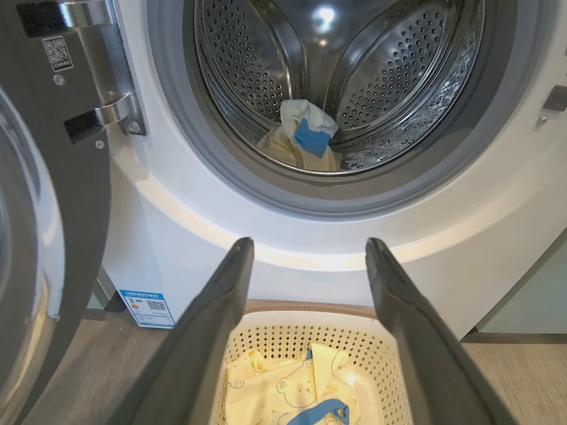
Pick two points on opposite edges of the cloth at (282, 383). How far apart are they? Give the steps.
Real size ≈ 19.1 cm
Endpoints: (227, 383), (346, 383)
Size in the image = 346 - 227 = 119 px
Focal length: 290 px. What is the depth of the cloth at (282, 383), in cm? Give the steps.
Distance = focal length * real size / size in the image = 290 * 19.1 / 119 = 46.5 cm
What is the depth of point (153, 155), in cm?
30.5
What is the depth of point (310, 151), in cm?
52.1
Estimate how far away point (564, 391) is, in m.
0.52
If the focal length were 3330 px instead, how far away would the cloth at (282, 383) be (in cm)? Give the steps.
Distance = focal length * real size / size in the image = 3330 * 19.1 / 119 = 534.5 cm
